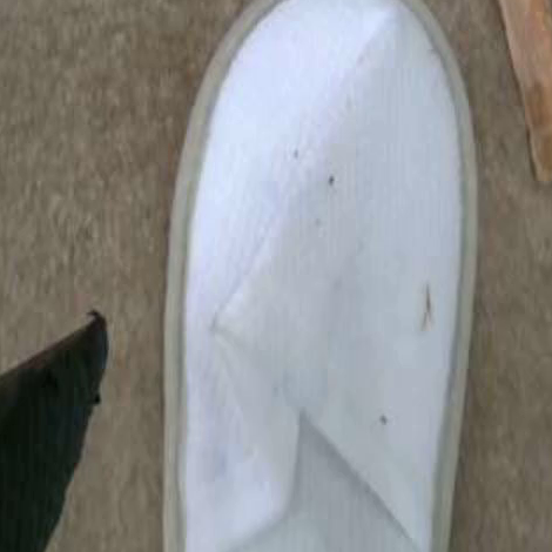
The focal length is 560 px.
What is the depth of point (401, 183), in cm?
18.6
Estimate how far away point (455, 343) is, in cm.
19.5
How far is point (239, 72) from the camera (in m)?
0.189
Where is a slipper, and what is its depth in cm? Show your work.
Location: (321, 277)
Edge pixels: (166, 332), (467, 347)
Size in the image = √((467 - 166)² + (347 - 332)²) = 301 px
Actual size ≈ 10.3 cm
Depth = focal length × actual size / size in the image = 560 × 10.3 / 301 = 19.2 cm
